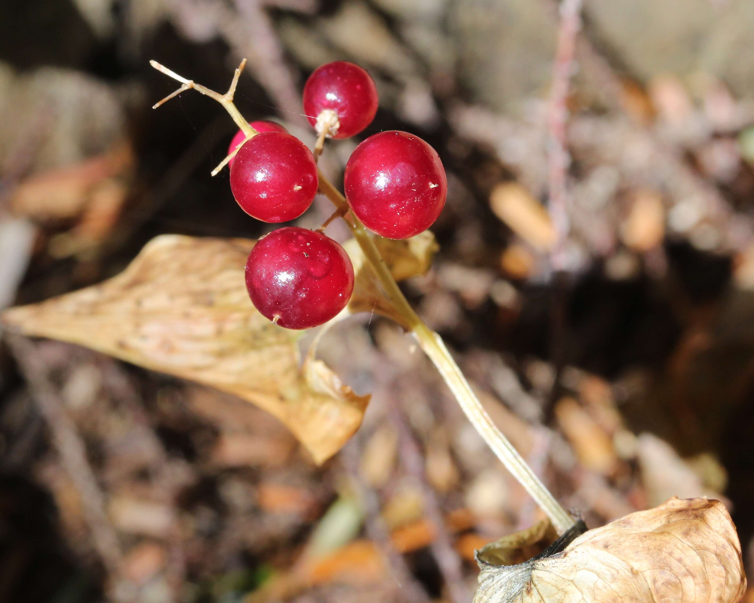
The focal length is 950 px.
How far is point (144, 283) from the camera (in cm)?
7.4
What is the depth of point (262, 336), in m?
0.07
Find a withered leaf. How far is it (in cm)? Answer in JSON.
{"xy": [219, 328], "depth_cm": 7.0}
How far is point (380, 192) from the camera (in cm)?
5.4
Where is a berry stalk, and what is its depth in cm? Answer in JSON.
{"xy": [410, 323], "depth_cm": 6.2}
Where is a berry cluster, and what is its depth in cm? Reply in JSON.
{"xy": [292, 185], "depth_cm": 5.3}
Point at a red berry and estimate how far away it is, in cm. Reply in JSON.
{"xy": [298, 277], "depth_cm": 5.3}
